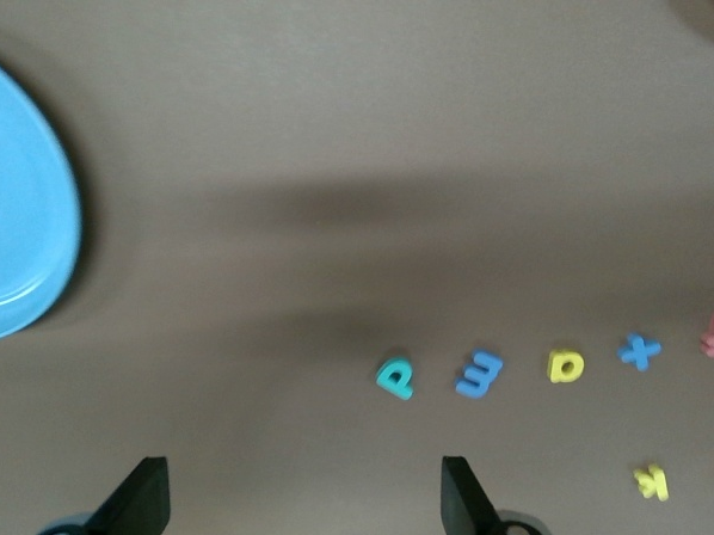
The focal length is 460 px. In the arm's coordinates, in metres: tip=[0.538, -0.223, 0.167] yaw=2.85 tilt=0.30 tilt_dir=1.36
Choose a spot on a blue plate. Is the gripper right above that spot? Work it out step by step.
Blue plate: at (14, 205)
Spot straight below the gripper: (313, 286)
Offset right in the image ≈ -0.188 m
Offset up in the image ≈ 0.064 m
Image right, in the arm's axes = (cos(yaw), sin(yaw)) = (cos(2.85), sin(2.85)) = (-0.958, 0.287)
Image up, in the arm's axes = (-sin(yaw), cos(yaw)) = (-0.287, -0.958)
Move = offset right × image right + offset up × image up = -0.188 × (-0.958, 0.287) + 0.064 × (-0.287, -0.958) = (0.162, -0.115) m
New position = tip + move = (0.538, -0.223) + (0.162, -0.115) = (0.700, -0.338) m
Distance to move = √(0.162² + (-0.115)²) = 0.199 m
Lined up (within 0.02 m)? 0.199 ≥ 0.02, so no
